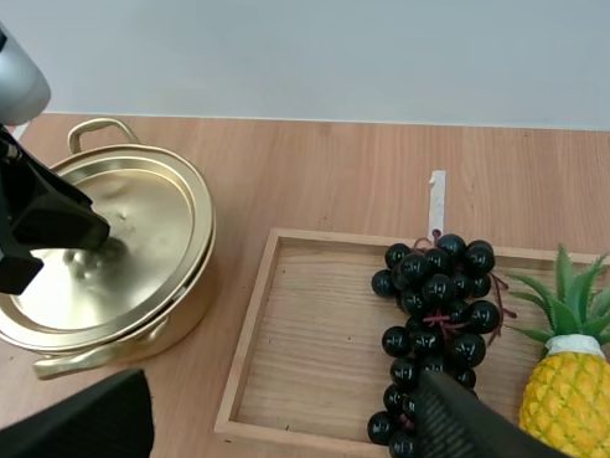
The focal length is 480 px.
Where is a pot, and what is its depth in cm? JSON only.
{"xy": [115, 304], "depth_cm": 30.7}
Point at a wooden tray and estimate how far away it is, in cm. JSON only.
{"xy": [308, 380], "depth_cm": 33.4}
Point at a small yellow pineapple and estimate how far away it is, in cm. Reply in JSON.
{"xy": [575, 410], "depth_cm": 25.2}
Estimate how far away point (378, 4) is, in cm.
36.5
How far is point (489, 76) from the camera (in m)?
0.41
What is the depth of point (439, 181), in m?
0.42
